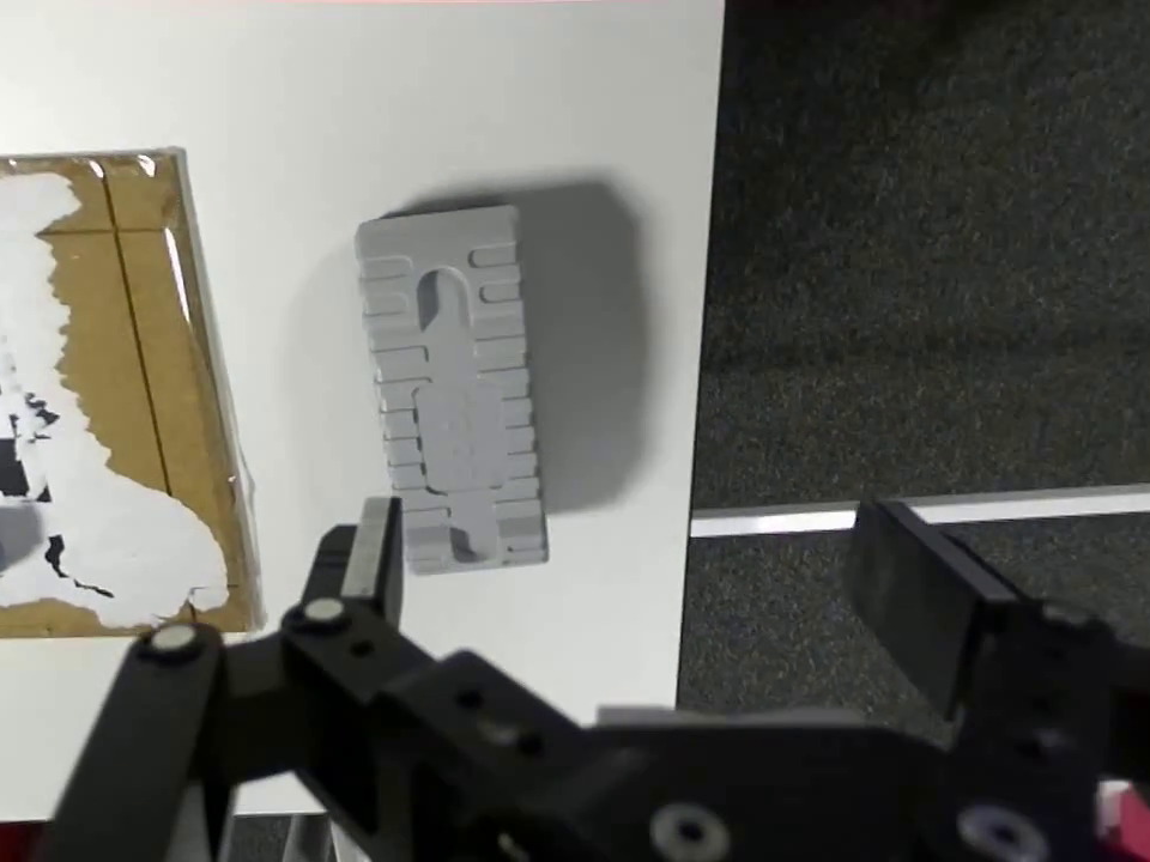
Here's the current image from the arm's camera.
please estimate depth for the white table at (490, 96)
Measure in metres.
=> Approximately 0.29 m.
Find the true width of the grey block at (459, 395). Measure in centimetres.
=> I'd put it at 5 cm.
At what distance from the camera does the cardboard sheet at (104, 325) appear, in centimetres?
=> Looks like 33 cm.
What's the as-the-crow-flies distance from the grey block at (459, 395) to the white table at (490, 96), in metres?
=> Looks like 0.10 m.
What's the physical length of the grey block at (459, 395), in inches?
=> It's 5 in long.
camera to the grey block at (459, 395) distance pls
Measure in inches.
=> About 11 in from the camera.
